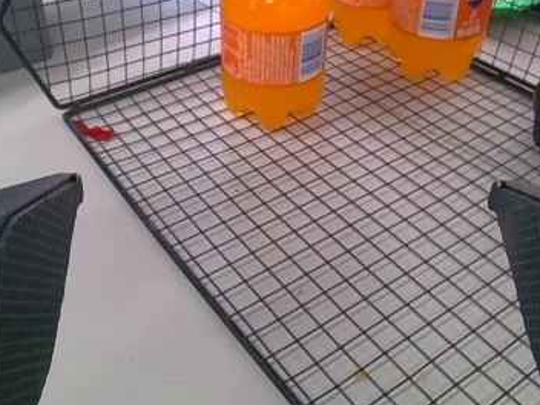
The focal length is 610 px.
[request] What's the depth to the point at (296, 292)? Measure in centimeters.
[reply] 27.6
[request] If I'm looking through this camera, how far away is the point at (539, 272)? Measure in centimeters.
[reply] 9.0
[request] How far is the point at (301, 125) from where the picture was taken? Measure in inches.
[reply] 14.8
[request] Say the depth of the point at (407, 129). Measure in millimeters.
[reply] 375
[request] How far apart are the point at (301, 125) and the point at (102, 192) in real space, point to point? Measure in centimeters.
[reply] 12.9
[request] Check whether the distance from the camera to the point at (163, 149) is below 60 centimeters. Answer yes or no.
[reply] yes
